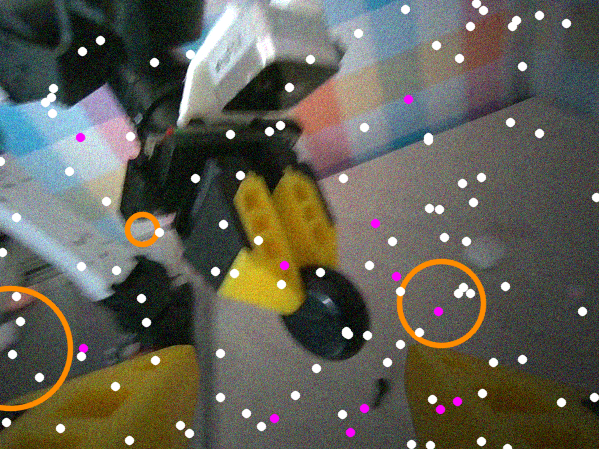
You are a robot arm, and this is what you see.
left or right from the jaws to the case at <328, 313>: Right.
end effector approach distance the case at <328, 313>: 0.061 m.
